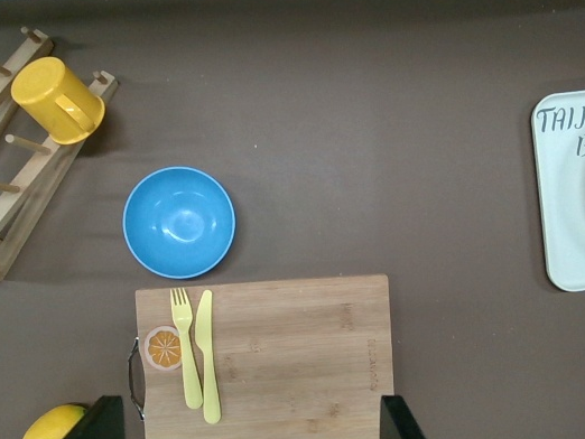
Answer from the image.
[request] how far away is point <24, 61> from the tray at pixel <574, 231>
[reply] 75.2 cm
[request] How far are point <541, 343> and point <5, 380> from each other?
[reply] 72.7 cm
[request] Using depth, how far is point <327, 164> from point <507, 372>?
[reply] 37.4 cm
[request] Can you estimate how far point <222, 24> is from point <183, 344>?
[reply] 42.5 cm
